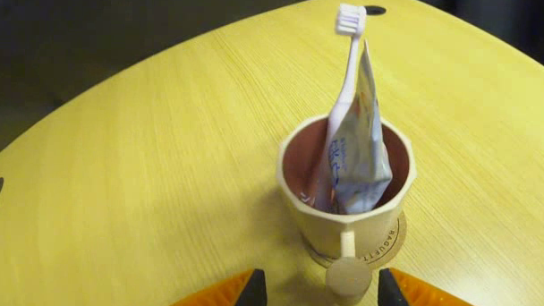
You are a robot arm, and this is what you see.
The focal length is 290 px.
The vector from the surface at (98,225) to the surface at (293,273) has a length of twenty-two centimetres.
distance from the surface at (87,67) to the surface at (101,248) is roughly thirty-seven centimetres
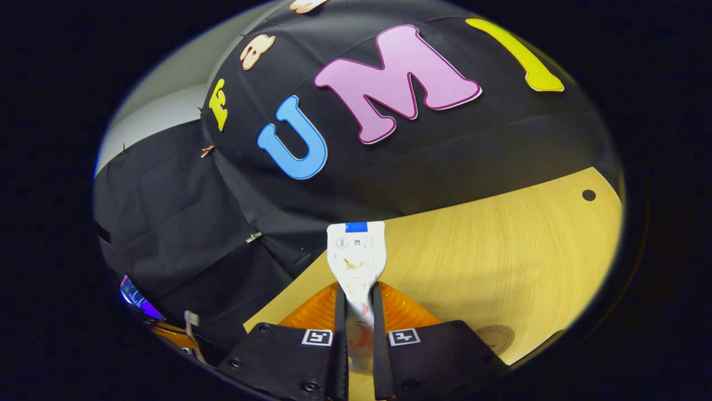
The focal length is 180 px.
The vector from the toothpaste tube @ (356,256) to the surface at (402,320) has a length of six centimetres.
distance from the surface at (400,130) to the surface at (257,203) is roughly eighty-three centimetres
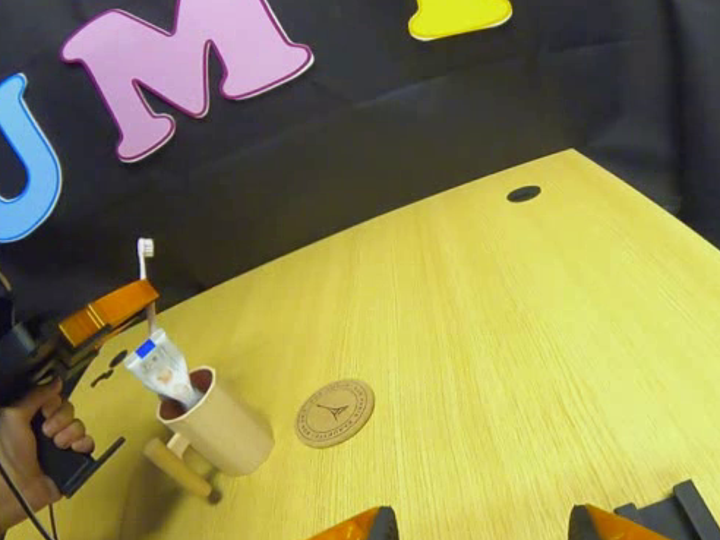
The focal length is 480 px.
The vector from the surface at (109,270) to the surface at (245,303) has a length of thirty-five centimetres.
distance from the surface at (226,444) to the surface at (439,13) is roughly sixty-eight centimetres
